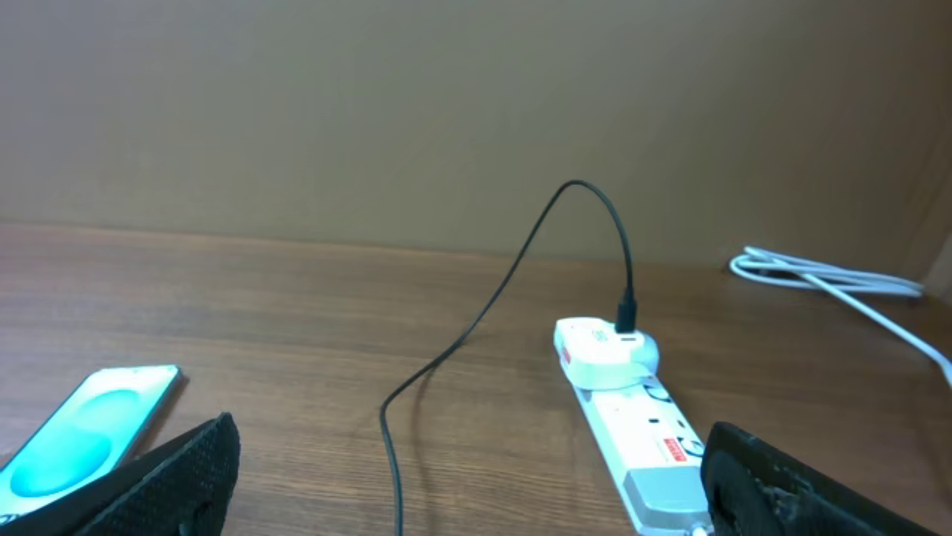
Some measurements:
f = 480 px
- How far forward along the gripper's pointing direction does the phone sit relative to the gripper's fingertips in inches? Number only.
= 6.6
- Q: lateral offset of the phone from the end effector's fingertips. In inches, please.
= 10.2 left
